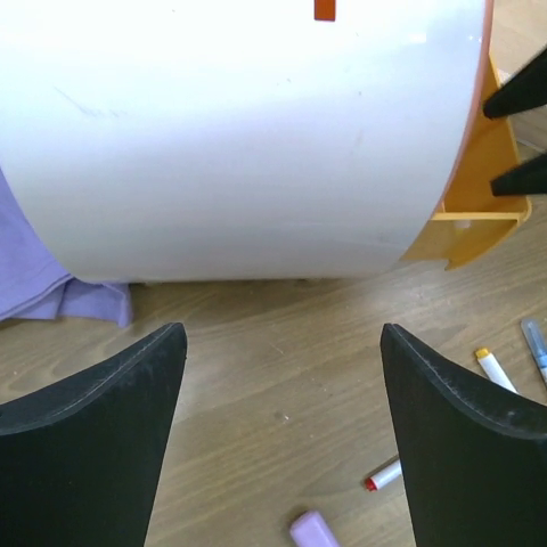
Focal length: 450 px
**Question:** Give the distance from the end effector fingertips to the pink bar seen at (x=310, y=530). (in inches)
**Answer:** ~8.4 in

